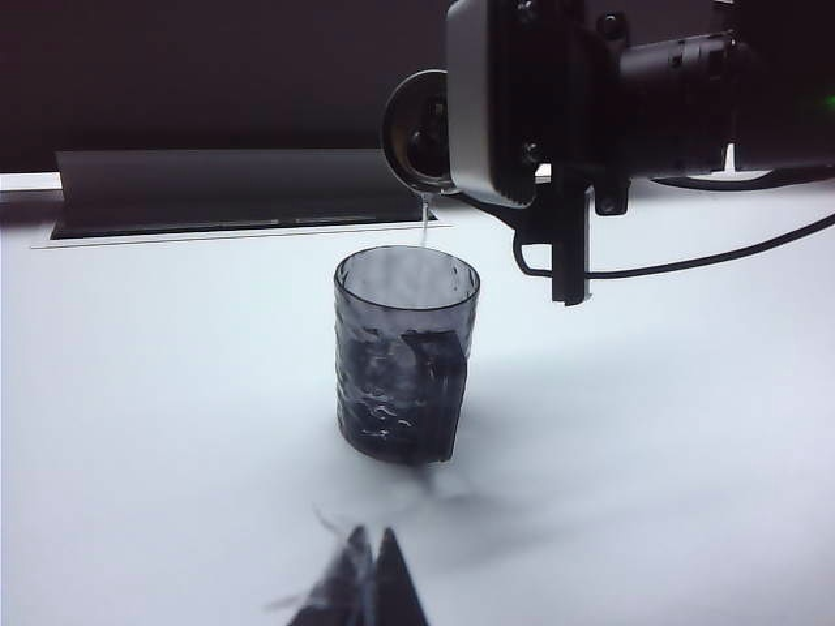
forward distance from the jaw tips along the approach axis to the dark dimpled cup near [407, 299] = 9.8 in.
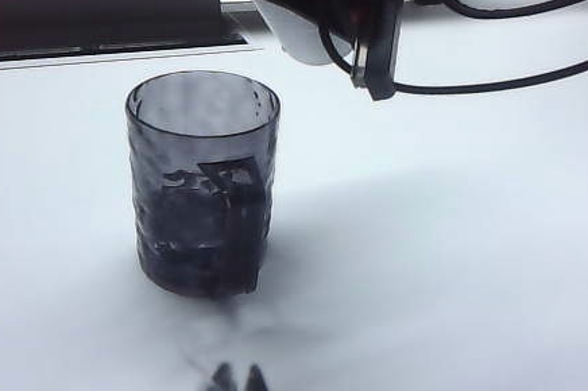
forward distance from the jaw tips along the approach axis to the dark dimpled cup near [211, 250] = 7.0 in.
